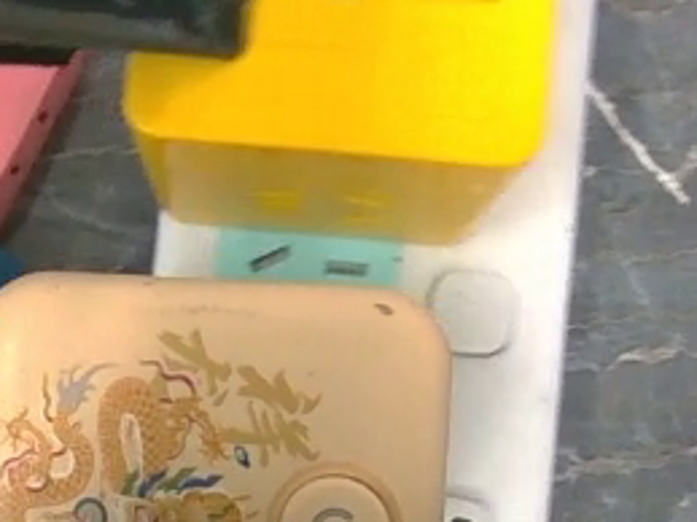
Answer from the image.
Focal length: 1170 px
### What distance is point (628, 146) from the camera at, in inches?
About 10.3 in

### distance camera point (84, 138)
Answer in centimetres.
About 25.2 cm

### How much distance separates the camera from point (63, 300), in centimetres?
About 13.2 cm

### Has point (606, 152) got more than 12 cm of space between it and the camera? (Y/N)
Y

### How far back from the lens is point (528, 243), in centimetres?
About 22.4 cm

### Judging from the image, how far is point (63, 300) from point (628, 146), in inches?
About 6.3 in

